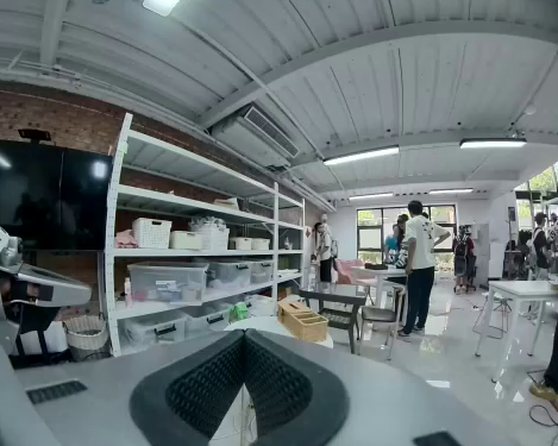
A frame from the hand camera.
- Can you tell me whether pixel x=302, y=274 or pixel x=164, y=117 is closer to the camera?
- pixel x=164, y=117
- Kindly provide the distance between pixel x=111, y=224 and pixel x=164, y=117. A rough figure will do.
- roughly 5 ft
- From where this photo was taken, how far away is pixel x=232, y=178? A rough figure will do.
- roughly 7 ft
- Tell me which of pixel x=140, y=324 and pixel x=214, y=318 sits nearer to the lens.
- pixel x=140, y=324
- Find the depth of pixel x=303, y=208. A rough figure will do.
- roughly 11 ft
